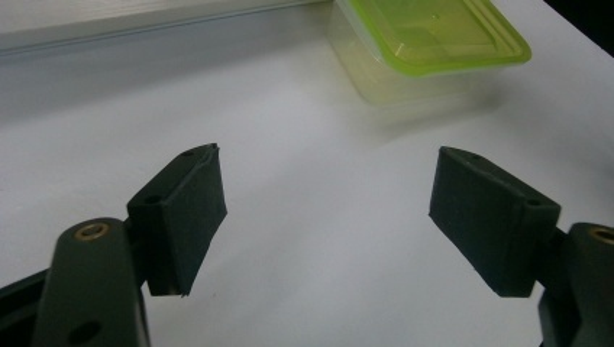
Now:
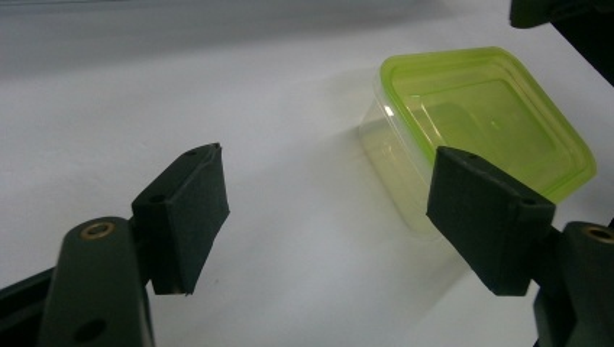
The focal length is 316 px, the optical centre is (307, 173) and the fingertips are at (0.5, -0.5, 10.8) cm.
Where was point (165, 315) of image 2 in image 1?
[164, 325]
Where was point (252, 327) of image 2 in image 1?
[250, 336]
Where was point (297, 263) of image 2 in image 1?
[295, 271]
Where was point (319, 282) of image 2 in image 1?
[316, 289]
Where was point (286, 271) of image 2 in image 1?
[283, 279]
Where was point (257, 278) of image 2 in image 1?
[254, 288]
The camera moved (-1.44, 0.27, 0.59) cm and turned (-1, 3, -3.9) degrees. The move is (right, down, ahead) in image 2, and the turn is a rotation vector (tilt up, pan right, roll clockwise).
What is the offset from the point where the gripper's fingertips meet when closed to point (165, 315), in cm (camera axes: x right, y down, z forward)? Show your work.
In image 1: (164, 325)
Lens distortion: small
Without the rotation = (164, 325) rotated by (1, -3, 3.9) degrees = (135, 311)
Disparity in x = 135 - 165 = -30 px
Pixels from centre = 135 - 307 = -172 px
Depth = (focal length · move right - pixels from centre · move ahead) / disparity = (316 · (-1.44) - (-172) · 0.59) / (-30) = (-455.04 - (-101.48)) / (-30) = -353.56 / (-30) = 11.8 cm
Right of the camera = (x - centre x) · depth / focal length = (165 - 307) · 11.8 / 316 = -5.3 cm
Down from the camera = (y - centre y) · depth / focal length = (315 - 173) · 11.8 / 316 = 5.3 cm
From the fingertips = (right, down, depth) - fingertips = (-5.3, 5.3, 11.8) - (0.5, -0.5, 10.8) = (-5.8, 5.8, 1.0) cm
If I closed now, would that point be between the fingertips? no
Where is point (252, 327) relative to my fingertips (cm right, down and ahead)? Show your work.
In image 1: (250, 336)
Lens distortion: small
Without the rotation = (250, 336) rotated by (1, -3, 3.9) degrees = (222, 326)
Disparity in x = 222 - 252 = -30 px
Pixels from centre = 222 - 307 = -85 px
Depth = (focal length · move right - pixels from centre · move ahead) / disparity = (316 · (-1.44) - (-85) · 0.59) / (-30) = (-455.04 - (-50.15)) / (-30) = -404.89 / (-30) = 13.5 cm
Right of the camera = (x - centre x) · depth / focal length = (252 - 307) · 13.5 / 316 = -2.3 cm
Down from the camera = (y - centre y) · depth / focal length = (327 - 173) · 13.5 / 316 = 6.6 cm
From the fingertips = (right, down, depth) - fingertips = (-2.3, 6.6, 13.5) - (0.5, -0.5, 10.8) = (-2.8, 7.1, 2.7) cm
If I closed now, would that point be between the fingertips? no
